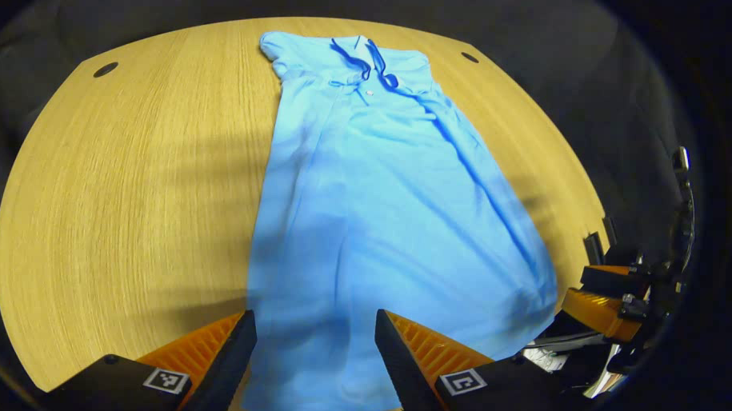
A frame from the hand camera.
Could you estimate how far the collar at (364,65) is from the camera? A rough figure will do. 0.35m.
Point (419,158) from the collar at (364,65), distance? A rough figure will do. Somewhere around 0.20m.
how far past point (358,397) is point (419,158), depth-wise
A rough figure will do. Point (419,158) sits 0.14m further back.
How far is point (337,217) from point (396,267)? A rough figure will do. It's about 0.07m.
What's the distance to point (396,267) from the camera position? A rough figure will do. Looks like 0.22m.
From this vantage point, how far off is point (478,46)? A rough figure will do. 0.64m or so.
